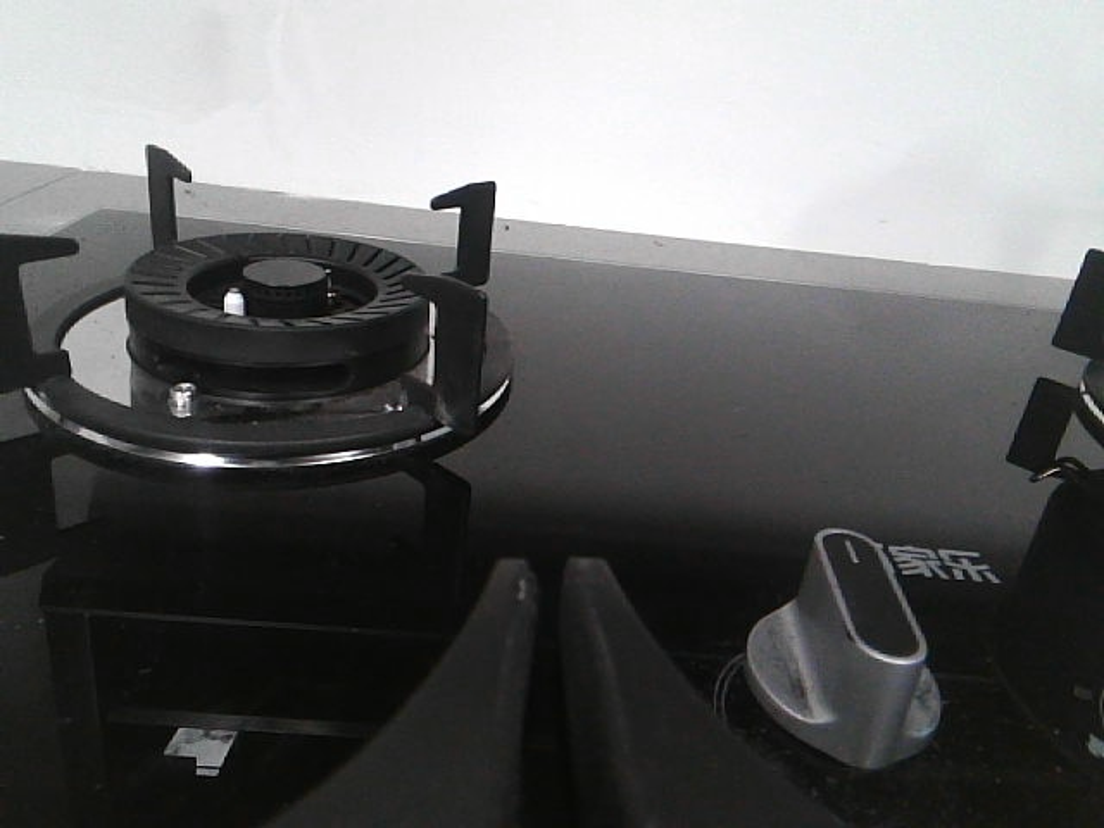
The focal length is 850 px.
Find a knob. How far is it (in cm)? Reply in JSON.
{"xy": [846, 647], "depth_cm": 17.9}
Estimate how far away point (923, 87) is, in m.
0.552
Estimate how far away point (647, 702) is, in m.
0.079
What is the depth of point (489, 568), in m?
0.232
